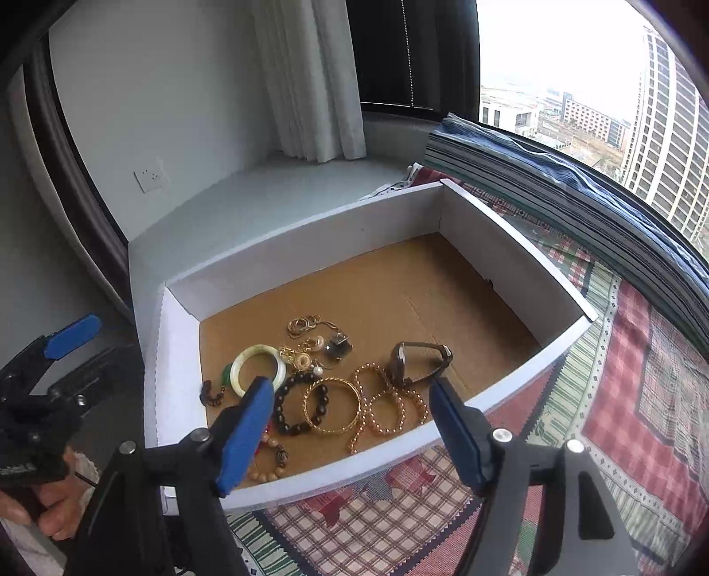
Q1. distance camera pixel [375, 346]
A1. 34cm

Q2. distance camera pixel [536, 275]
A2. 28cm

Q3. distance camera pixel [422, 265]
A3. 42cm

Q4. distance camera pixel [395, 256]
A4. 43cm

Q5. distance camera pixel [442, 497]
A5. 22cm

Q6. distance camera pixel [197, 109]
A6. 60cm

